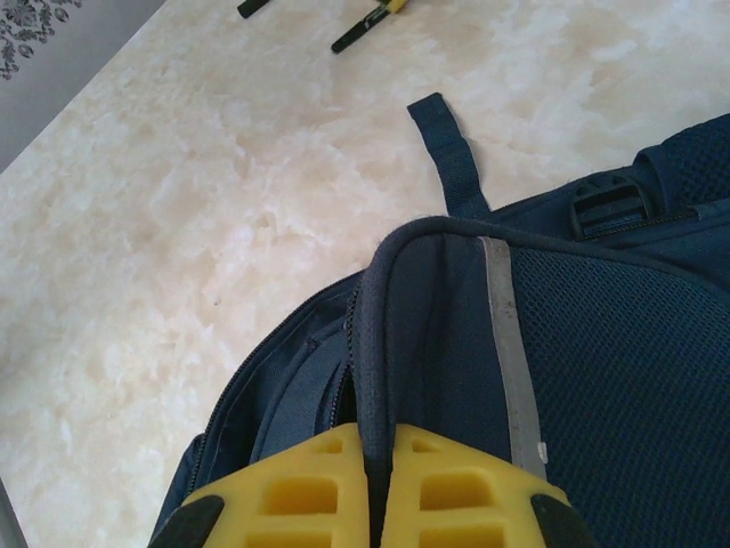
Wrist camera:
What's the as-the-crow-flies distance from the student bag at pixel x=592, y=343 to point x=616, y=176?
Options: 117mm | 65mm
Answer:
117mm
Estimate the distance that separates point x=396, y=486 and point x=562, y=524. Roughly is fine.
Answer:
23mm.
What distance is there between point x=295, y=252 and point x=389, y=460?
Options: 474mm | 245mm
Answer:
245mm
